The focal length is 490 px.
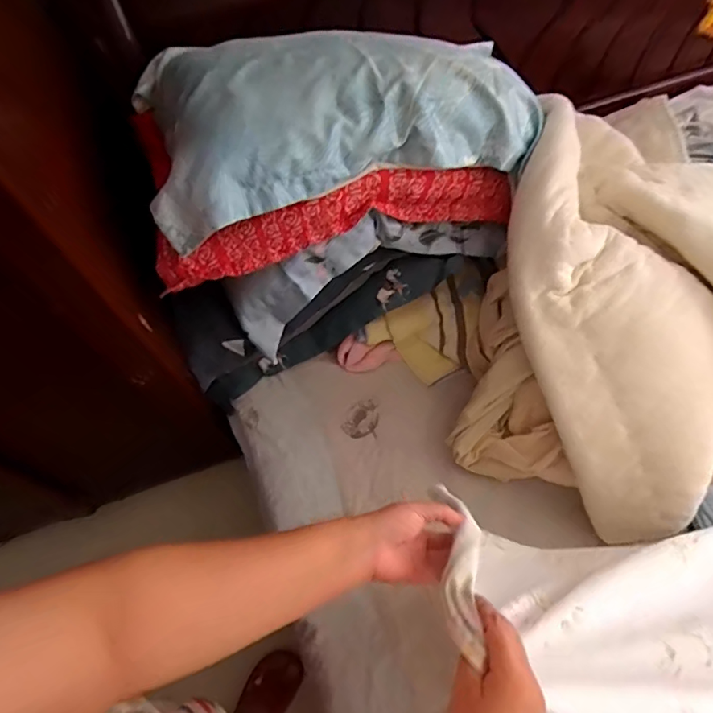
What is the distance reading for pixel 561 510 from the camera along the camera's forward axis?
0.901 m

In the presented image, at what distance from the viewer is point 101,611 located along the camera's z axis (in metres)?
0.321

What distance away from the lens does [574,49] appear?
1131 millimetres

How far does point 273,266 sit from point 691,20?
118.9 centimetres

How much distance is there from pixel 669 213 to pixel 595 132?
0.308 m

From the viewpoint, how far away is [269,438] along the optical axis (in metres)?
1.024

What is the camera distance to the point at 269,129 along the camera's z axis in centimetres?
69.6

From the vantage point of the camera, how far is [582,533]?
878 mm

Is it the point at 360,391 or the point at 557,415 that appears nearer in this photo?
the point at 557,415

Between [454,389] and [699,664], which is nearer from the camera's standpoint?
[699,664]

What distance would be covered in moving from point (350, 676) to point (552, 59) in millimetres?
1347

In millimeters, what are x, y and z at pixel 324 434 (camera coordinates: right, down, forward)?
(-66, 163, 1019)

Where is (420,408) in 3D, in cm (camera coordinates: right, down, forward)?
(13.3, 10.8, 101.5)

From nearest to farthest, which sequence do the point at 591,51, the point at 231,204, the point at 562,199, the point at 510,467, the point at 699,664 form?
the point at 699,664 → the point at 231,204 → the point at 562,199 → the point at 510,467 → the point at 591,51

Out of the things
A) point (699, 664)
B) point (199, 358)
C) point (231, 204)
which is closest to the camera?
point (699, 664)

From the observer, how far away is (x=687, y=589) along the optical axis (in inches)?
23.01

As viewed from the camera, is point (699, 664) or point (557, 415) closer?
point (699, 664)

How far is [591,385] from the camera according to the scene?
2.545 ft

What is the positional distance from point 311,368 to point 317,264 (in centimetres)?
27.9

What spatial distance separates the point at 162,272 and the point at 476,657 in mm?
694

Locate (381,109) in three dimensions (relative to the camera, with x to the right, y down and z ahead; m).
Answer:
(0.037, -0.368, 0.731)

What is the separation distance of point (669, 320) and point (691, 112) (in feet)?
2.063

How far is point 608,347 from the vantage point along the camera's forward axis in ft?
2.487
